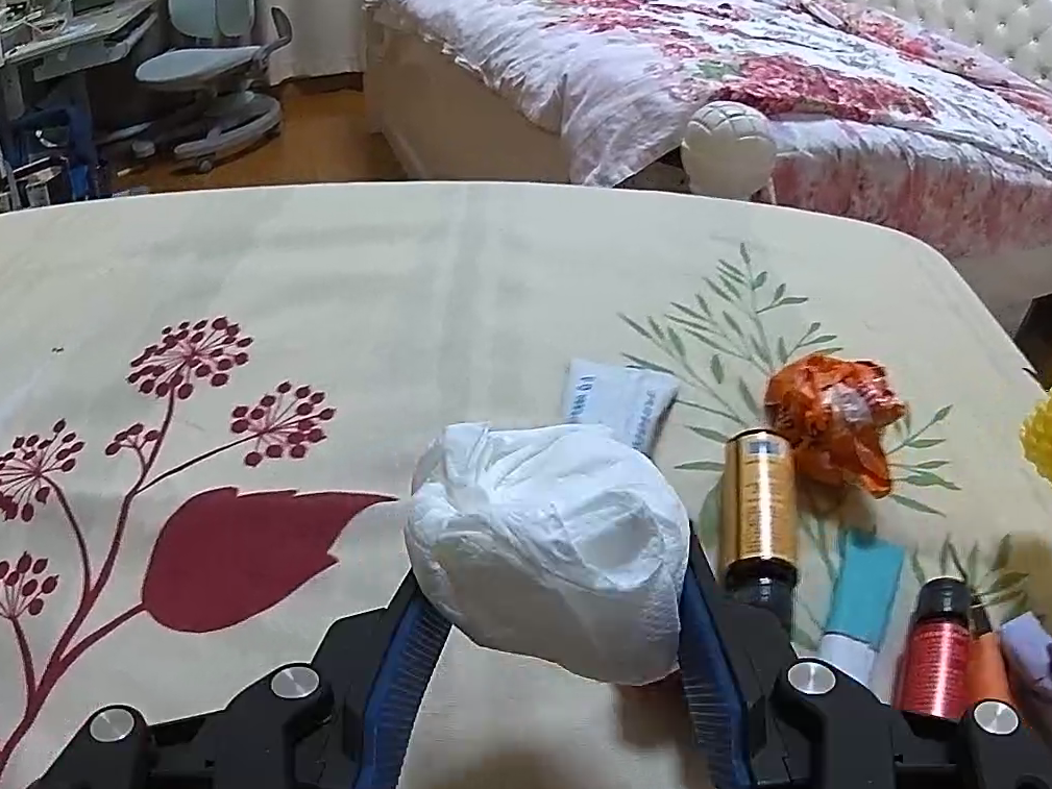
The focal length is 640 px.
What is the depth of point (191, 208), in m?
0.343
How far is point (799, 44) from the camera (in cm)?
99.8
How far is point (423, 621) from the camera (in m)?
0.099
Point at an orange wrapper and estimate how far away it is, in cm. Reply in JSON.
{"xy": [829, 409], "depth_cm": 20.6}
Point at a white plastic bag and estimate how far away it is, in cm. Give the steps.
Position in the image: (545, 540)
Opposite edges: (406, 534), (686, 563)
Span in the image = √((686 - 406)² + (563 - 534)²) = 281 px
Physical span ≈ 4.6 cm
Distance from the camera = focal length × physical span / span in the image = 640 × 4.6 / 281 = 10.5 cm
